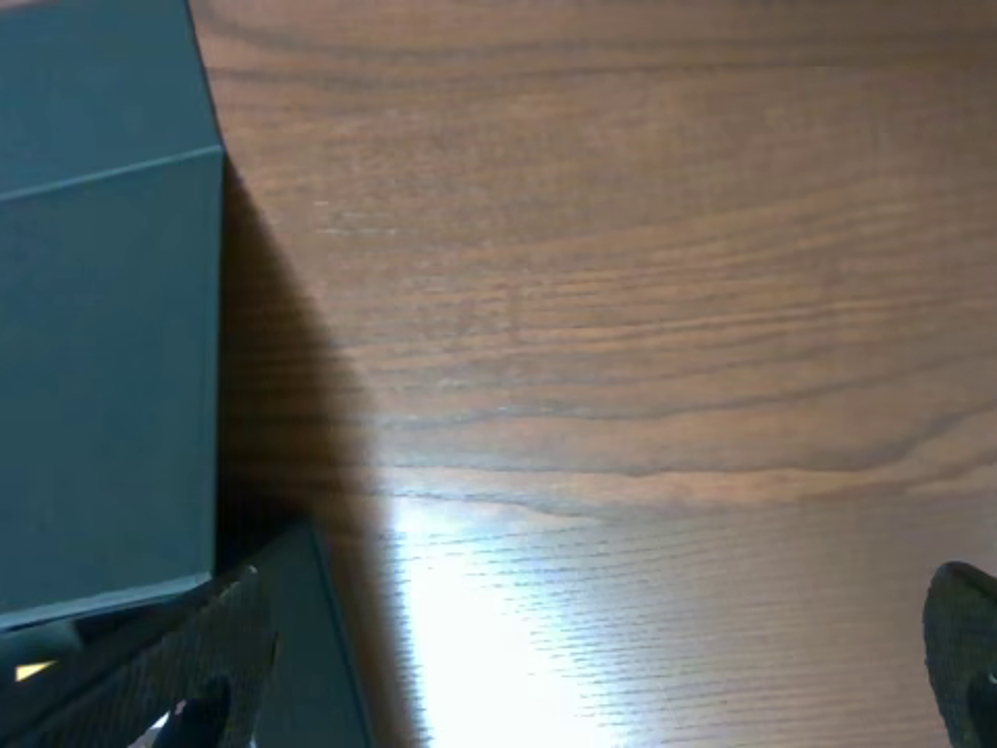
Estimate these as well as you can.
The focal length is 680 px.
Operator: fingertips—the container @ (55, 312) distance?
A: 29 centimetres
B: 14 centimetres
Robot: A: 29 centimetres
